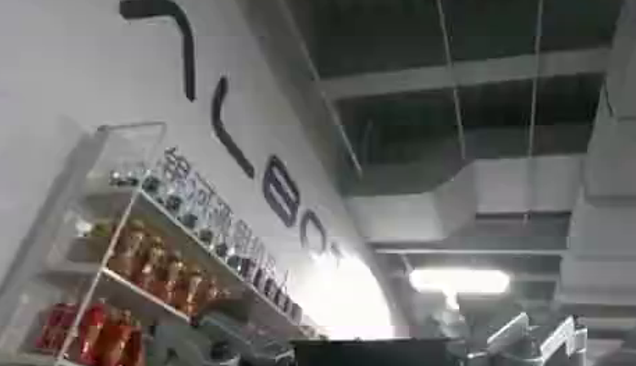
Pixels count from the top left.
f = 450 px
Find the depth of the surface at <434, 22>. (in feet) Answer in JSON.
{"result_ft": 9.0}
Looking at this photo, what's the depth of the surface at <569, 180> in feet? Answer in JSON.
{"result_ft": 10.1}
Tell me how far into the scene the surface at <454, 96> sits, measured from the camera. (in feet) Answer in JSON.
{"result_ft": 10.3}
How far is the surface at <365, 125> away from the surface at <454, 96> in feet? Answer in JSON.
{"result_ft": 2.7}
If I'm looking through this camera, how far away is the surface at <365, 125> in feet? Answer in JSON.
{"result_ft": 12.2}
Can you tell if the surface at <77, 85> is closer to the camera than the surface at <4, 297>? Answer in JSON.
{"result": false}
Using depth, how far is the surface at <4, 297> from the surface at <45, 173> in feet? Answer in JSON.
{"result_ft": 1.2}
What's the depth of the surface at <45, 173> in this frame in feet? Answer in JSON.
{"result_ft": 4.2}
